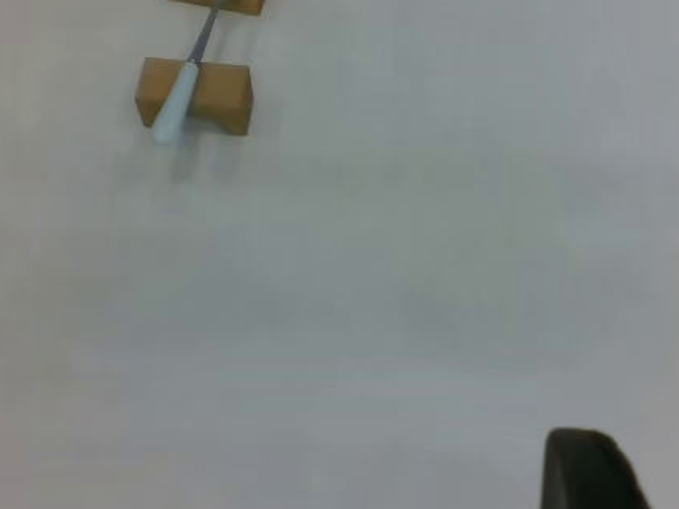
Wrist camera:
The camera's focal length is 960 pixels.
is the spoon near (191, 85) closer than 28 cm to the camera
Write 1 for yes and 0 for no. 0
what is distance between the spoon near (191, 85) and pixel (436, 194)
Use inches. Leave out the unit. 6.0
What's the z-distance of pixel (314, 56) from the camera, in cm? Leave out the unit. 59.5
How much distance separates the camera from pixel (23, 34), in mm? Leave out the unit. 597
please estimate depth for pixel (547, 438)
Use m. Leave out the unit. 0.468
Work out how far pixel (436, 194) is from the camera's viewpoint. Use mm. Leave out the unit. 550
